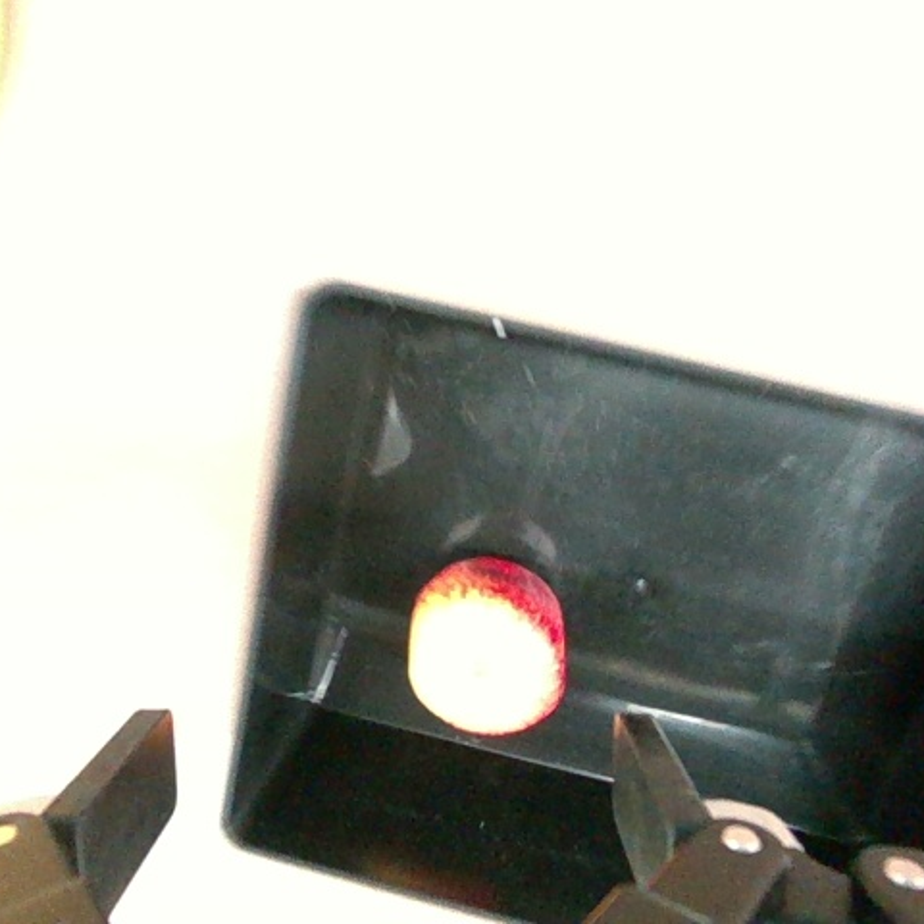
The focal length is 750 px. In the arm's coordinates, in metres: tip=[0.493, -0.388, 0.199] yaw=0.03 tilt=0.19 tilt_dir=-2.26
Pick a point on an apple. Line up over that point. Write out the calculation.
Apple: pixel (486, 645)
Where the gripper would land: (470, 504)
Error right in the image: about 0.011 m
Error up in the image: about -0.042 m
Image right, in the arm's axes = (cos(yaw), sin(yaw)) = (cos(0.03), sin(0.03)) = (1.000, 0.030)
Image up, in the arm's axes = (-sin(yaw), cos(yaw)) = (-0.030, 1.000)
Move = error right * image right + error up * image up = 0.011 * (1.000, 0.030) + (-0.042) * (-0.030, 1.000) = (0.012, -0.042) m
New position = tip + move = (0.493, -0.388) + (0.012, -0.042) = (0.505, -0.430) m
Distance to move = sqrt(0.012^2 + (-0.042)^2) = 0.044 m
Lined up already (within 0.02 m)? 0.044 >= 0.02, so no
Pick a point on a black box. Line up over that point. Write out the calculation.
Black box: pixel (626, 453)
Where the gripper would land: (470, 504)
Error right in the image: about 0.073 m
Error up in the image: about 0.026 m
Image right, in the arm's axes = (cos(yaw), sin(yaw)) = (cos(0.03), sin(0.03)) = (1.000, 0.030)
Image up, in the arm's axes = (-sin(yaw), cos(yaw)) = (-0.030, 1.000)
Move = error right * image right + error up * image up = 0.073 * (1.000, 0.030) + 0.026 * (-0.030, 1.000) = (0.072, 0.028) m
New position = tip + move = (0.493, -0.388) + (0.072, 0.028) = (0.565, -0.360) m
Distance to move = sqrt(0.072^2 + 0.028^2) = 0.077 m
Lined up already (within 0.02 m)? 0.077 >= 0.02, so no
